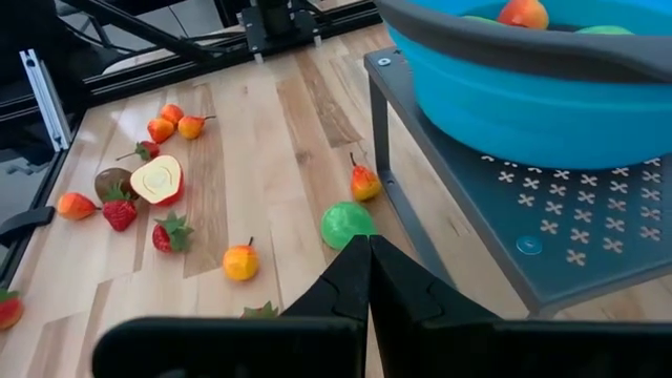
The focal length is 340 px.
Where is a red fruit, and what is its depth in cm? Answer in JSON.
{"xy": [120, 213], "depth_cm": 36.7}
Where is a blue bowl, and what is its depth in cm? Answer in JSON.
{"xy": [549, 98], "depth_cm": 11.2}
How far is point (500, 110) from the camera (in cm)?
13.2
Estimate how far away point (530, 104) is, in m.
0.118
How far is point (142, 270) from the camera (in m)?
0.336
